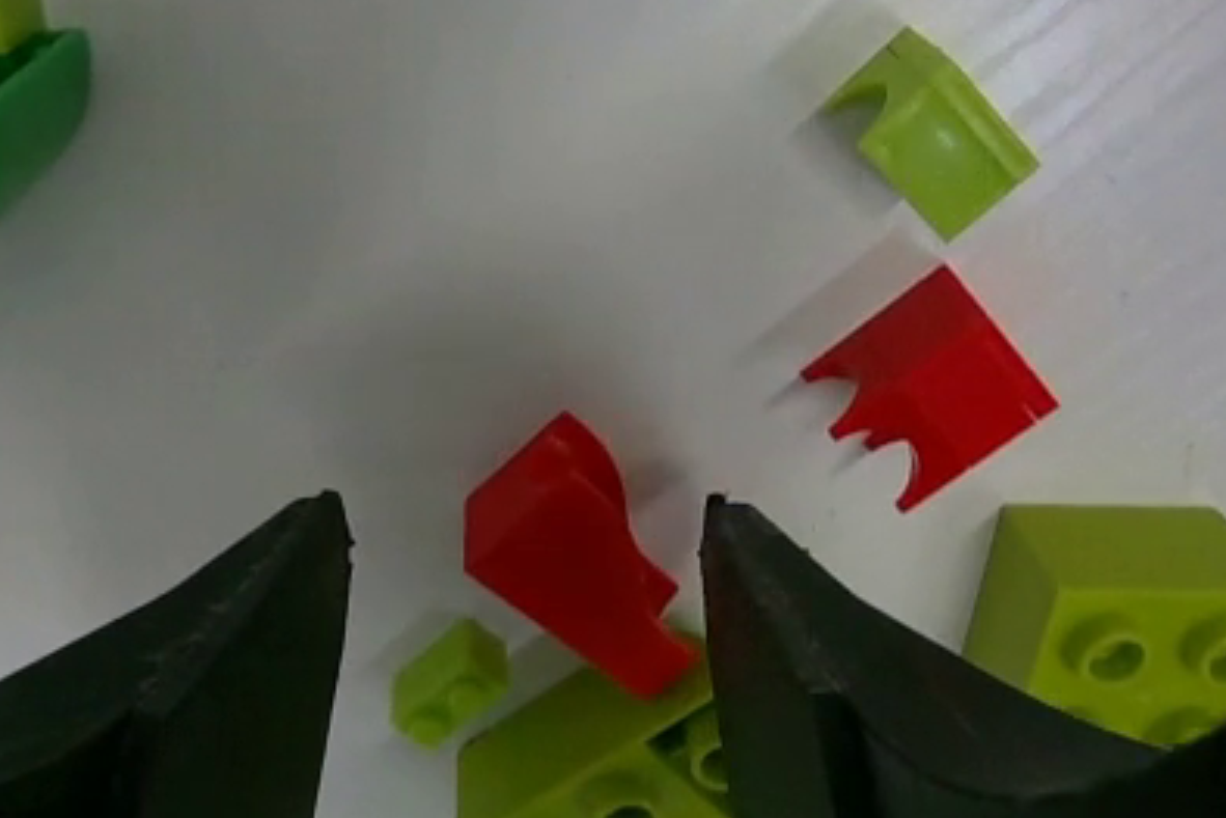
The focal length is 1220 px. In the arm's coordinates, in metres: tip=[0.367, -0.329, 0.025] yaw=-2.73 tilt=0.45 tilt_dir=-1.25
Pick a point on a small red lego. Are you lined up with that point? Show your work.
Small red lego: pixel (947, 387)
Spot straight below the gripper: (519, 522)
Gap right in the picture ~ 0.050 m
Gap up in the picture ~ 0.019 m
Picture right, in the arm's axes = (cos(yaw), sin(yaw)) = (cos(-2.73), sin(-2.73)) = (-0.916, -0.400)
Picture up, in the arm's axes = (-sin(yaw), cos(yaw)) = (0.400, -0.916)
Move = gap right * picture right + gap up * picture up = 0.050 * (-0.916, -0.400) + 0.019 * (0.400, -0.916) = (-0.038, -0.037) m
New position = tip + move = (0.367, -0.329) + (-0.038, -0.037) = (0.329, -0.366) m
Distance to move = sqrt((-0.038)**2 + (-0.037)**2) = 0.053 m
Lined up (within 0.02 m)? 0.053 >= 0.02, so no
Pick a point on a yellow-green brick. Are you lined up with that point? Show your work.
Yellow-green brick: pixel (595, 791)
Spot straight below the gripper: (519, 522)
Gap right in the picture ~ 0.009 m
Gap up in the picture ~ -0.039 m
Picture right, in the arm's axes = (cos(yaw), sin(yaw)) = (cos(-2.73), sin(-2.73)) = (-0.916, -0.400)
Picture up, in the arm's axes = (-sin(yaw), cos(yaw)) = (0.400, -0.916)
Move = gap right * picture right + gap up * picture up = 0.009 * (-0.916, -0.400) + (-0.039) * (0.400, -0.916) = (-0.024, 0.032) m
New position = tip + move = (0.367, -0.329) + (-0.024, 0.032) = (0.343, -0.297) m
Distance to move = sqrt((-0.024)**2 + 0.032**2) = 0.040 m
Lined up (within 0.02 m)? 0.040 >= 0.02, so no
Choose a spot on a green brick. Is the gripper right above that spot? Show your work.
Green brick: pixel (1134, 617)
Spot straight below the gripper: (519, 522)
Gap right in the picture ~ 0.077 m
Gap up in the picture ~ -0.013 m
Picture right, in the arm's axes = (cos(yaw), sin(yaw)) = (cos(-2.73), sin(-2.73)) = (-0.916, -0.400)
Picture up, in the arm's axes = (-sin(yaw), cos(yaw)) = (0.400, -0.916)
Move = gap right * picture right + gap up * picture up = 0.077 * (-0.916, -0.400) + (-0.013) * (0.400, -0.916) = (-0.076, -0.019) m
New position = tip + move = (0.367, -0.329) + (-0.076, -0.019) = (0.291, -0.348) m
Distance to move = sqrt((-0.076)**2 + (-0.019)**2) = 0.078 m
Lined up (within 0.02 m)? 0.078 >= 0.02, so no
